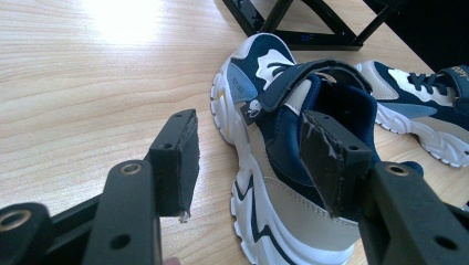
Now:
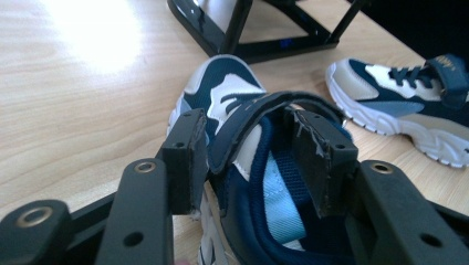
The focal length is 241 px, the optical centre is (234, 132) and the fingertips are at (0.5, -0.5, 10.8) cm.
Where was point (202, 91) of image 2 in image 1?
[250, 58]
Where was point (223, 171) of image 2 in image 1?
[276, 109]
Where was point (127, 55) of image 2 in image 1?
[179, 22]
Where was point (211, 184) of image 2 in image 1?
[258, 125]
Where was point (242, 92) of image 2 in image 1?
[285, 63]
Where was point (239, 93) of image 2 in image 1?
[282, 63]
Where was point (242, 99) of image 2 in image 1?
[286, 67]
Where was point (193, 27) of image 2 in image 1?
[236, 7]
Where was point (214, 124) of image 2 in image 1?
[262, 82]
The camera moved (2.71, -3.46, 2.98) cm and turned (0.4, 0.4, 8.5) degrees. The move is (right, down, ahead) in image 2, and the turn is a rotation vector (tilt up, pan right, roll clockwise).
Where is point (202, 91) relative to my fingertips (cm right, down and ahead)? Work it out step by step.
Same point in image 1: (250, 58)
Lens distortion: small
Corrected for the turn = (250, 58) rotated by (-0.4, -0.4, -8.5) degrees = (237, 58)
Parallax in x = 237 − 202 = 35 px
Pixels from centre = 237 − 234 = 3 px
Depth = (focal length × move right − pixels from centre × move ahead) / parallax = (241 × 2.71 − 3 × 2.98) / 35 = (653.11 − 8.94) / 35 = 644.17 / 35 = 18.4 cm
Right of the camera = (x − centre x) × depth / focal length = (202 − 234) × 18.4 / 241 = -2.4 cm
Down from the camera = (y − centre y) × depth / focal length = (91 − 132) × 18.4 / 241 = -3.1 cm
From the fingertips = (right, down, depth) − fingertips = (-2.4, -3.1, 18.4) − (0.5, -0.5, 10.8) = (-2.9, -2.6, 7.6) cm
Is that point where the fingertips would close? no
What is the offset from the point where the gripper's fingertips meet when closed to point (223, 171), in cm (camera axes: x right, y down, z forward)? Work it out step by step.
Same point in image 1: (276, 109)
Lens distortion: small
Corrected for the turn = (276, 109) rotated by (-0.4, -0.4, -8.5) degrees = (271, 105)
Parallax in y = 105 − 171 = -66 px
Pixels from centre = 105 − 132 = -27 px
Depth = (focal length × move down − pixels from centre × move ahead) / parallax = (241 × (-3.46) − (-27) × 2.98) / (-66) = (-833.86 − (-80.46)) / (-66) = -753.4 / (-66) = 11.4 cm
Right of the camera = (x − centre x) × depth / focal length = (223 − 234) × 11.4 / 241 = -0.5 cm
Down from the camera = (y − centre y) × depth / focal length = (171 − 132) × 11.4 / 241 = 1.8 cm
From the fingertips = (right, down, depth) − fingertips = (-0.5, 1.8, 11.4) − (0.5, -0.5, 10.8) = (-1.0, 2.3, 0.6) cm
Is that point where the fingertips would close? no
